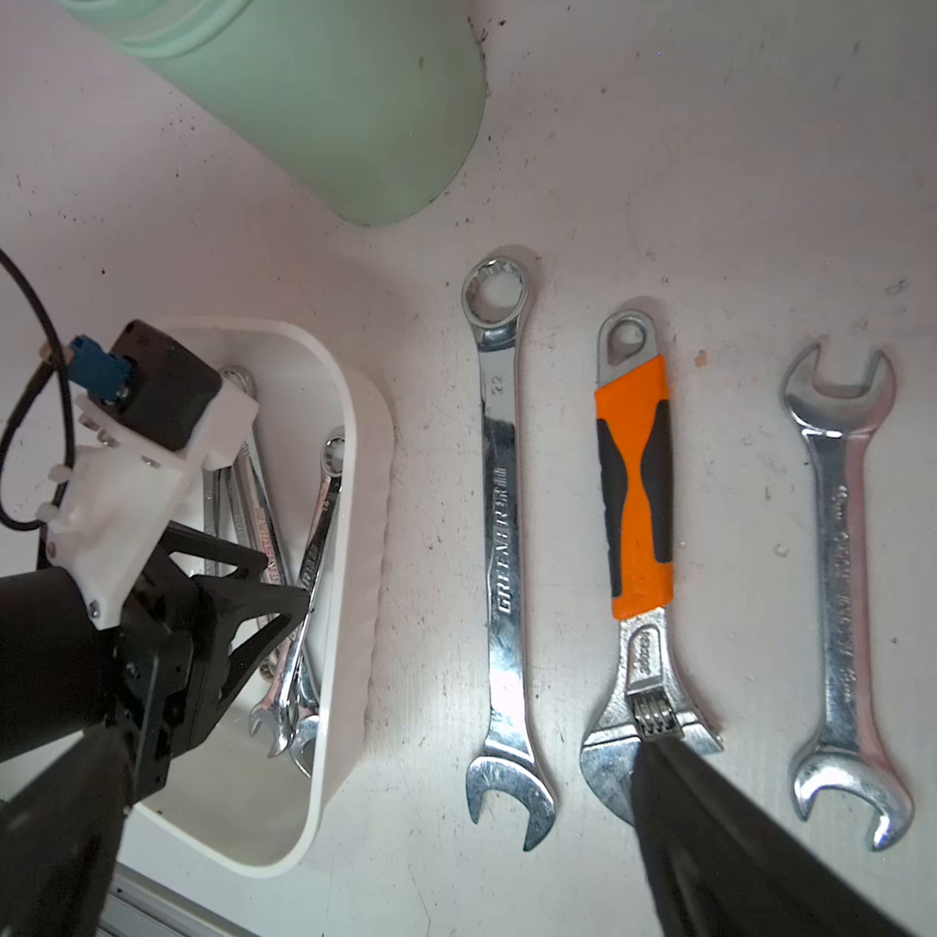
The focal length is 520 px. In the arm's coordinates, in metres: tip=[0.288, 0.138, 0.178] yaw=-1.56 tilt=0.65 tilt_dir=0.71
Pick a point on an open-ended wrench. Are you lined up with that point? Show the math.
Open-ended wrench: at (507, 769)
Spot straight below the gripper: (556, 589)
Gap right in the picture ≈ -0.022 m
Gap up in the picture ≈ -0.083 m
Picture right, in the arm's axes = (cos(yaw), sin(yaw)) = (cos(-1.56), sin(-1.56)) = (0.011, -1.000)
Picture up, in the arm's axes = (-sin(yaw), cos(yaw)) = (1.000, 0.011)
Move = gap right × picture right + gap up × picture up = -0.022 × (0.011, -1.000) + (-0.083) × (1.000, 0.011) = (-0.083, 0.021) m
New position = tip + move = (0.288, 0.138) + (-0.083, 0.021) = (0.205, 0.159) m
Length of the move = √((-0.083)² + 0.021²) = 0.086 m
Lined up (within 0.02 m)? 0.086 ≥ 0.02, so no
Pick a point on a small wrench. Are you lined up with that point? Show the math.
Small wrench: at (272, 710)
Spot straight below the gripper: (556, 589)
Gap right in the picture ≈ -0.168 m
Gap up in the picture ≈ -0.084 m
Picture right, in the arm's axes = (cos(yaw), sin(yaw)) = (cos(-1.56), sin(-1.56)) = (0.011, -1.000)
Picture up, in the arm's axes = (-sin(yaw), cos(yaw)) = (1.000, 0.011)
Move = gap right × picture right + gap up × picture up = -0.168 × (0.011, -1.000) + (-0.084) × (1.000, 0.011) = (-0.086, 0.167) m
New position = tip + move = (0.288, 0.138) + (-0.086, 0.167) = (0.202, 0.305) m
Length of the move = √((-0.086)² + 0.167²) = 0.188 m
Lined up (within 0.02 m)? 0.188 ≥ 0.02, so no
